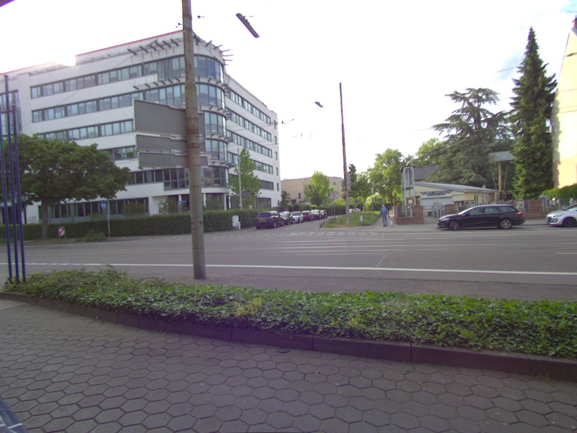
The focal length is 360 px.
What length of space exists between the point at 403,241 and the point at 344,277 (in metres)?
8.42

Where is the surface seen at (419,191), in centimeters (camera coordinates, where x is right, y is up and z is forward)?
(1563, 295, 4404)

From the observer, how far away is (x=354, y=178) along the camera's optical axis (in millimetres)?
39336

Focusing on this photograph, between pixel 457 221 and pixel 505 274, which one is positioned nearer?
pixel 505 274

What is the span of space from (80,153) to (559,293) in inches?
1309

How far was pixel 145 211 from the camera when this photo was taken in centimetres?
4027

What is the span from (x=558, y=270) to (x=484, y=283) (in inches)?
116

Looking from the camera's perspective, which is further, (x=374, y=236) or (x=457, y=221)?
(x=457, y=221)

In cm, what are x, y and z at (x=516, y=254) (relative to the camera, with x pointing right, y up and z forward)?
(701, -113, 1147)

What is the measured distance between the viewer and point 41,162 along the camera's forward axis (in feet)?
93.6

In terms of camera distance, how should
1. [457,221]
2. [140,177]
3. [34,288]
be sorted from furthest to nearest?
[140,177]
[457,221]
[34,288]

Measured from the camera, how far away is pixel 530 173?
40.2 m

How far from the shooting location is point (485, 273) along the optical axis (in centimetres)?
903

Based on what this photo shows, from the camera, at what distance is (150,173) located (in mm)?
41944

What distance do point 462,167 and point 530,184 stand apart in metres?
30.8

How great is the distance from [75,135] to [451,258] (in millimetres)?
47665

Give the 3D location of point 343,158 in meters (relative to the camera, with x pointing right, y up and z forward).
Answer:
(4.61, 4.78, 30.84)

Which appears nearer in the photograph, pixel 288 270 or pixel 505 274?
pixel 505 274

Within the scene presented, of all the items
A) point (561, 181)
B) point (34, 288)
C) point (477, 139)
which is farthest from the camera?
point (477, 139)

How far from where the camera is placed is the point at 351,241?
18.1m

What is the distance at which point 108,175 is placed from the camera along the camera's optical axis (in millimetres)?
31452

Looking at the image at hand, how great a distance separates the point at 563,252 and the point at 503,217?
41.0 ft

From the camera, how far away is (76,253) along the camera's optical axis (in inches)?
787
